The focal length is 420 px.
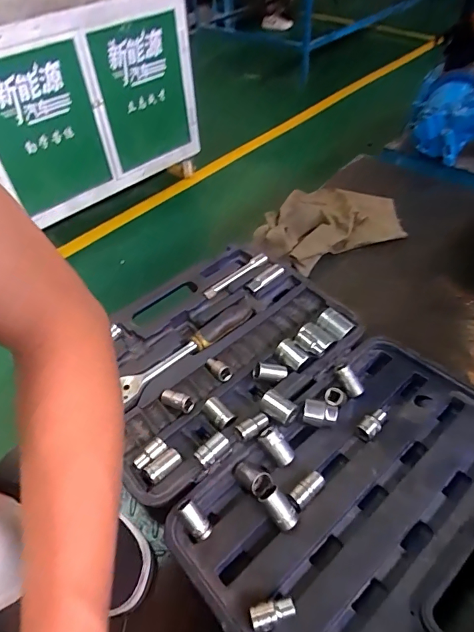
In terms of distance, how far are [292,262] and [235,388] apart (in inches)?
10.21

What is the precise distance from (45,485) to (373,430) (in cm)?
36.1

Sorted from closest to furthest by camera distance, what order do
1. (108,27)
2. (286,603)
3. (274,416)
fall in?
(286,603), (274,416), (108,27)

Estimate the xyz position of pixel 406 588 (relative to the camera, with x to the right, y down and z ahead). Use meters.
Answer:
(0.152, 0.245, 0.375)

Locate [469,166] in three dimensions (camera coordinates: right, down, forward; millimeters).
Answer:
(503, -323, 904)

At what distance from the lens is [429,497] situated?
0.437m

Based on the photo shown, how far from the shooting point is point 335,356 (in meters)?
0.550

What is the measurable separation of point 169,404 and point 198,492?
0.378ft

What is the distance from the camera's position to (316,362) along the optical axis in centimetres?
54.5

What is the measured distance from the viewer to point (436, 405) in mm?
507

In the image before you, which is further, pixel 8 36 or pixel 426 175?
pixel 8 36

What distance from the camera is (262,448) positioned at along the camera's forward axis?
0.474 m

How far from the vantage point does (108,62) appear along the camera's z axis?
67.92 inches

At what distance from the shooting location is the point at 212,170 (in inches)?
96.28

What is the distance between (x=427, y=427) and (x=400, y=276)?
31.0 centimetres

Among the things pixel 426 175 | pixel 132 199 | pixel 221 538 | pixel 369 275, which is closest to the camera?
pixel 221 538

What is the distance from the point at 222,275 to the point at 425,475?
1.302ft

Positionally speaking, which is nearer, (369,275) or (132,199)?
(369,275)

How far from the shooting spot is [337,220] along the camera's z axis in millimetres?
800

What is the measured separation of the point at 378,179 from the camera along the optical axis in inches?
37.42

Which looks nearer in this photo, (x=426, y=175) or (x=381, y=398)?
(x=381, y=398)

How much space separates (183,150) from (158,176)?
0.346 meters

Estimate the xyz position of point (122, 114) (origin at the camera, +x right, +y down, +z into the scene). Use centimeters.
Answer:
(-50.8, -89.1, 185.1)
